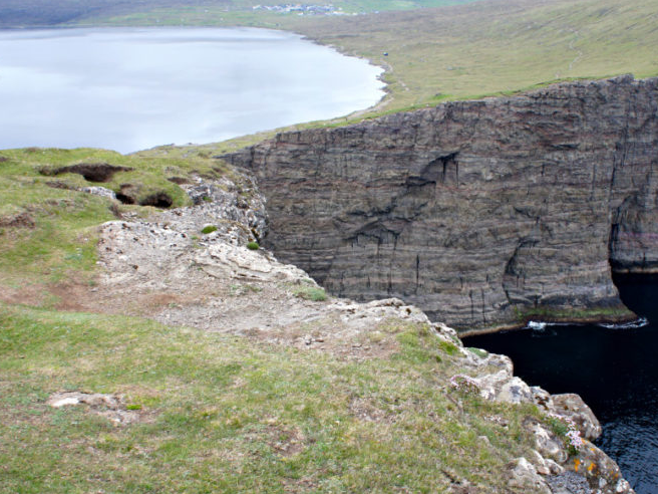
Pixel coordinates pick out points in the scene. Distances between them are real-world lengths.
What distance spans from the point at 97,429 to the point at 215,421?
126 inches

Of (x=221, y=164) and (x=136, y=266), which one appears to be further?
(x=221, y=164)

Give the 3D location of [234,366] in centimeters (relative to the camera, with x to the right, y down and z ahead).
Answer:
(-334, 426, 2140)

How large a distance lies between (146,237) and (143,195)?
465 inches

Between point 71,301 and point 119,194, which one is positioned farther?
point 119,194

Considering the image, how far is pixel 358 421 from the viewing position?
724 inches

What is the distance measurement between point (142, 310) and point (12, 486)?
13979 mm

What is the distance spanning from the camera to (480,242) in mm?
74909

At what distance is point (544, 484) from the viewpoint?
58.3ft

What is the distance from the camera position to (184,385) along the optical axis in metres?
20.1

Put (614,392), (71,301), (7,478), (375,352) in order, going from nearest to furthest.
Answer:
(7,478) → (375,352) → (71,301) → (614,392)

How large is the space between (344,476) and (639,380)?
2158 inches

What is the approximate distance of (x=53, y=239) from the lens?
33.9m

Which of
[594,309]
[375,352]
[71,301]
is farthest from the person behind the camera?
[594,309]

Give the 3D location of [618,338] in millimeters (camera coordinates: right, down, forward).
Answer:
(34632, 10980, 68935)

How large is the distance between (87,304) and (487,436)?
18975 mm

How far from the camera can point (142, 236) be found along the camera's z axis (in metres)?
35.9

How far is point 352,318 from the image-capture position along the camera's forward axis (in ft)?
86.7

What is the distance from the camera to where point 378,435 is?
17811 mm

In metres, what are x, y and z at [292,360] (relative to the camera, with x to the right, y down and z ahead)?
(-1.33, 4.23, 22.21)

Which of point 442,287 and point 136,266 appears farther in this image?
point 442,287

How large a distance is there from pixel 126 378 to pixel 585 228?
69572mm

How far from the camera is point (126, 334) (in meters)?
23.6
